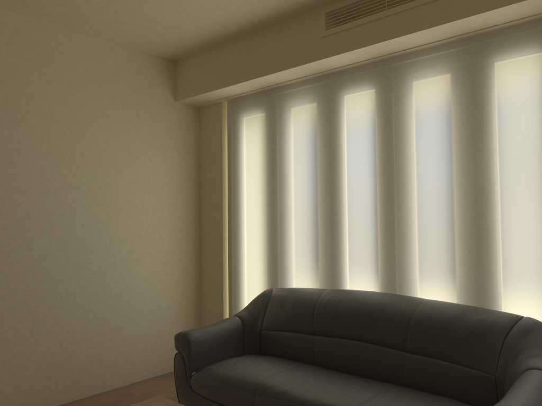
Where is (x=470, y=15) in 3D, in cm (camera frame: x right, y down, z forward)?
(117, -110, 275)

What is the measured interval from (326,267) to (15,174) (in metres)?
2.45

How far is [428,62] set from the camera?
320 centimetres

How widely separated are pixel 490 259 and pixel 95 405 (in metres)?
3.08

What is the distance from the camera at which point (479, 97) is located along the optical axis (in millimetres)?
2974

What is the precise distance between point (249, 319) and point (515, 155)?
2.19m

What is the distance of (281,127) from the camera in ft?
13.3

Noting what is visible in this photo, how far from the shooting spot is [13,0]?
333 cm

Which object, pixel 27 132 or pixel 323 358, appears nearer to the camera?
pixel 323 358

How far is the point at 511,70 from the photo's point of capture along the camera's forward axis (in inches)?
113

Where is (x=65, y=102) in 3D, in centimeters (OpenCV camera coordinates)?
(-165, -81, 378)

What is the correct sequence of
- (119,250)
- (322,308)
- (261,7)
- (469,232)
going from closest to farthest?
(469,232) < (322,308) < (261,7) < (119,250)

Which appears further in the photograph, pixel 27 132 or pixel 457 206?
pixel 27 132

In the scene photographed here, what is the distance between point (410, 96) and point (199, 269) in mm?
2667

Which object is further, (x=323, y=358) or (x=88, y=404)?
(x=88, y=404)

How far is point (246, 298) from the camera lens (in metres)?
4.29

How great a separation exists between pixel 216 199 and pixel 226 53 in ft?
4.54

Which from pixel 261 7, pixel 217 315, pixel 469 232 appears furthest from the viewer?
pixel 217 315

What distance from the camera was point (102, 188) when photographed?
3995mm

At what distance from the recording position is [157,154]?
4.43 metres

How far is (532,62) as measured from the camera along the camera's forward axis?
2.78m

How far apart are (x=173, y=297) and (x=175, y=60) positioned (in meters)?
2.31

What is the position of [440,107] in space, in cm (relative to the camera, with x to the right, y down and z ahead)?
(114, -64, 314)
